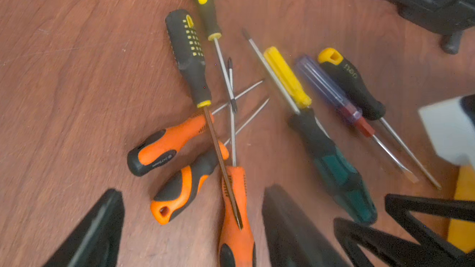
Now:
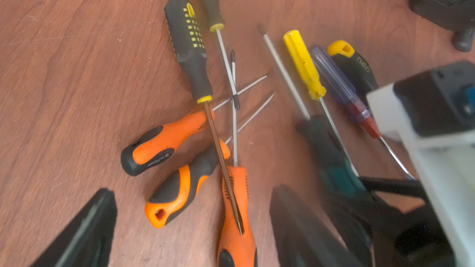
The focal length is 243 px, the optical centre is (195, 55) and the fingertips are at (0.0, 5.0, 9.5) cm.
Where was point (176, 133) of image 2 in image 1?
[178, 136]
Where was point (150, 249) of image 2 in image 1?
[155, 245]
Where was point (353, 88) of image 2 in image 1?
[343, 93]
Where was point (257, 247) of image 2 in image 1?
[255, 241]
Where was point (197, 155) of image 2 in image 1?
[198, 156]
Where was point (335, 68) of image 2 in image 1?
[324, 76]
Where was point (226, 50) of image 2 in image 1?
[223, 58]
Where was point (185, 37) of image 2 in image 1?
[185, 46]
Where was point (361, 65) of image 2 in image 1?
[349, 72]
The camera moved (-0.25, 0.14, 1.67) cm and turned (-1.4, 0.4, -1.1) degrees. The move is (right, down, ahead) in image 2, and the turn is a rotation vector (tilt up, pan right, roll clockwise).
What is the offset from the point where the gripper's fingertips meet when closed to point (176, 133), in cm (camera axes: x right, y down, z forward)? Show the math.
In image 1: (178, 136)
Lens distortion: small
With the camera's turn undone = (178, 136) rotated by (1.4, -0.4, 1.1) degrees = (175, 129)
Shift in y = 129 - 133 = -4 px, too small to triangulate
Depth by eye ≈ 19.8 cm
Right of the camera ≈ -1.6 cm
Down from the camera ≈ 5.9 cm
Offset = (right, down, depth) - fingertips = (-1.6, 5.9, 19.8) - (0.0, 5.0, 9.5) = (-1.6, 0.9, 10.3) cm
Between the fingers? no
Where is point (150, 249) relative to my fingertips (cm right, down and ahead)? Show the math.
In image 1: (155, 245)
Lens distortion: small
With the camera's turn undone = (155, 245) rotated by (1.4, -0.4, 1.1) degrees = (150, 235)
Shift in y = 235 - 249 = -14 px
Pixels from centre = 235 - 55 = 180 px
Depth = (focal length × move down - pixels from centre × move ahead) / shift = (243 × 0.14 - 180 × 1.67) / (-14) = (34.02 - 300.6) / (-14) = -266.58 / (-14) = 19.0 cm
Right of the camera ≈ -3.5 cm
Down from the camera ≈ 14.1 cm
Offset = (right, down, depth) - fingertips = (-3.5, 14.1, 19.0) - (0.0, 5.0, 9.5) = (-3.5, 9.1, 9.5) cm
Between the fingers? no
